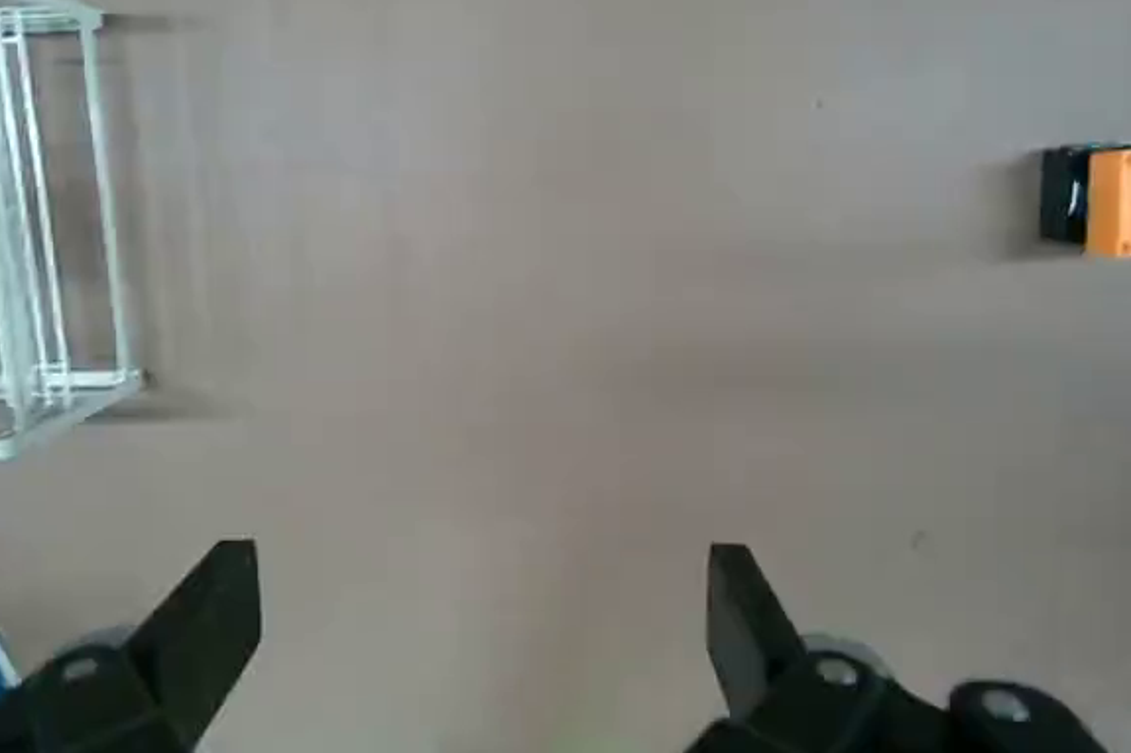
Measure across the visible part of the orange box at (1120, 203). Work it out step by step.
Physical size ≈ 7.6 cm
Edge pixels: (1120, 150), (1120, 256)
Size in the image = 256 - 150 = 106 px
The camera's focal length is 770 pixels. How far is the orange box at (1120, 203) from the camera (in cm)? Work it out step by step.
Distance from the camera = focal length · physical size / size in the image = 770 · 7.6 / 106 = 55.2 cm
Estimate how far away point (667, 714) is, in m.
0.701
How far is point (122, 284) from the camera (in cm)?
64.7
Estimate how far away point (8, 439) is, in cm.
49.2
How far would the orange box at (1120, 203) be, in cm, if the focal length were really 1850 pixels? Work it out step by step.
Distance from the camera = focal length · physical size / size in the image = 1850 · 7.6 / 106 = 132.6 cm
